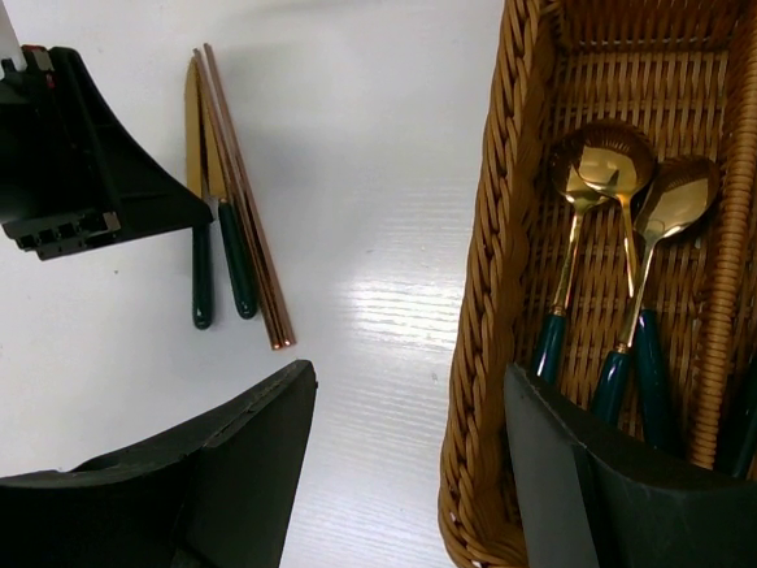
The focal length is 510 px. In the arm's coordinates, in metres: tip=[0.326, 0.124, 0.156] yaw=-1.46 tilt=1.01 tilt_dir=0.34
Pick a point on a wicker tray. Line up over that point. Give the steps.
Wicker tray: at (725, 81)
Going straight down, the gripper lands at: (477, 369)
Gap right in the picture ~ 0.113 m
Gap up in the picture ~ 0.141 m
Picture right, in the arm's axes = (cos(yaw), sin(yaw)) = (cos(-1.46), sin(-1.46)) = (0.111, -0.994)
Picture up, in the arm's axes = (-sin(yaw), cos(yaw)) = (0.994, 0.111)
Move = gap right * picture right + gap up * picture up = 0.113 * (0.111, -0.994) + 0.141 * (0.994, 0.111) = (0.153, -0.097) m
Goal = tip + move = (0.326, 0.124) + (0.153, -0.097) = (0.479, 0.027) m
Distance to move = sqrt(0.153**2 + (-0.097)**2) = 0.181 m
Lined up already (within 0.02 m)? 0.181 >= 0.02, so no
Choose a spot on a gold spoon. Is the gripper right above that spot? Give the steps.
Gold spoon: at (682, 194)
Going straight down, the gripper lands at: (477, 369)
Gap right in the picture ~ 0.091 m
Gap up in the picture ~ 0.083 m
Picture right, in the arm's axes = (cos(yaw), sin(yaw)) = (cos(-1.46), sin(-1.46)) = (0.111, -0.994)
Picture up, in the arm's axes = (-sin(yaw), cos(yaw)) = (0.994, 0.111)
Move = gap right * picture right + gap up * picture up = 0.091 * (0.111, -0.994) + 0.083 * (0.994, 0.111) = (0.093, -0.081) m
Goal = tip + move = (0.326, 0.124) + (0.093, -0.081) = (0.419, 0.043) m
Distance to move = sqrt(0.093**2 + (-0.081)**2) = 0.123 m
Lined up (within 0.02 m)? 0.123 >= 0.02, so no
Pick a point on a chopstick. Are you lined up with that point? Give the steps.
Chopstick: at (275, 312)
Going straight down, the gripper lands at: (477, 369)
Gap right in the picture ~ -0.147 m
Gap up in the picture ~ 0.034 m
Picture right, in the arm's axes = (cos(yaw), sin(yaw)) = (cos(-1.46), sin(-1.46)) = (0.111, -0.994)
Picture up, in the arm's axes = (-sin(yaw), cos(yaw)) = (0.994, 0.111)
Move = gap right * picture right + gap up * picture up = -0.147 * (0.111, -0.994) + 0.034 * (0.994, 0.111) = (0.017, 0.150) m
Goal = tip + move = (0.326, 0.124) + (0.017, 0.150) = (0.343, 0.274) m
Distance to move = sqrt(0.017**2 + 0.150**2) = 0.151 m
Lined up (within 0.02 m)? 0.151 >= 0.02, so no
